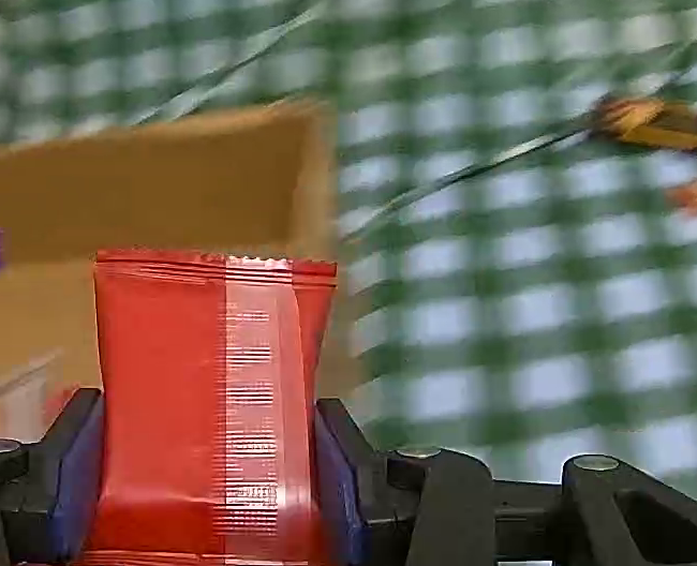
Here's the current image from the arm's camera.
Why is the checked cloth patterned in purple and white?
The checked cloth is actually green and white, not purple and white.
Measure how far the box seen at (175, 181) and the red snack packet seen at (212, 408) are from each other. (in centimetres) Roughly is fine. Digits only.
40
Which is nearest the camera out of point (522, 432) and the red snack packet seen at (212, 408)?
red snack packet seen at (212, 408)
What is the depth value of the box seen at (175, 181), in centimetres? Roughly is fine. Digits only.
52
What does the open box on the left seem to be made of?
Brown cardboard
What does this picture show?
A gripper with dark jaws holds a sealed red packet near an open brown box on a checked cloth, with a blurry yellow and black object at the upper right.
